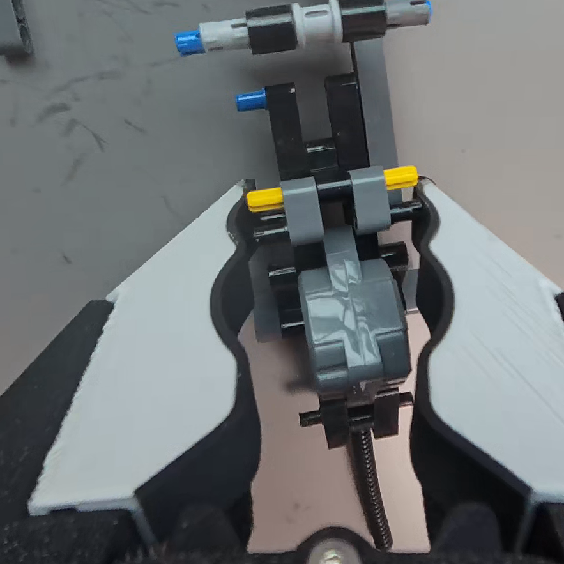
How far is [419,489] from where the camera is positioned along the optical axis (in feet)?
0.688

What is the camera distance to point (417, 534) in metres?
0.218

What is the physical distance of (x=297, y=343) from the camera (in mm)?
180

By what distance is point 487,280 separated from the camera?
0.094 meters

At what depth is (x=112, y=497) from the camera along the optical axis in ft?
0.221

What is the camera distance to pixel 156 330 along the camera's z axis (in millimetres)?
90

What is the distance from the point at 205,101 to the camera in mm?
148

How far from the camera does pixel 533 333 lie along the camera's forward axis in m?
0.082

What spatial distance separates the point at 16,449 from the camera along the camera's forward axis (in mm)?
74
